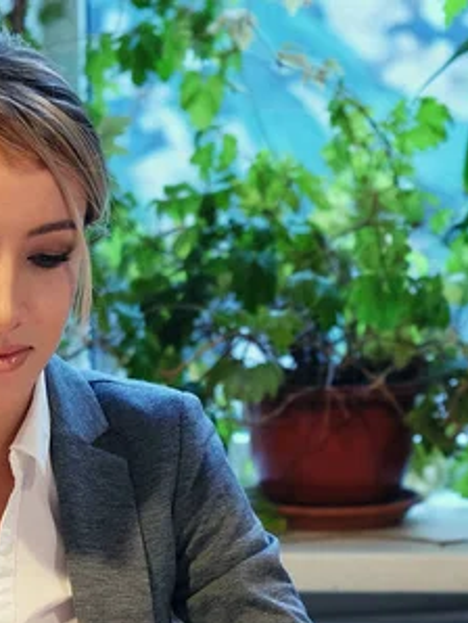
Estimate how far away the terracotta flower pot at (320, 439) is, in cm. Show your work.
Opposite edges: (250, 446), (412, 446)
Real size ≈ 22.3 cm
Size in pixels = 412 - 250 = 162 px
Focal length ≈ 1690 px
Distance from the camera = focal length × real size / size in pixels = 1690 × 22.3 / 162 = 232.6 cm
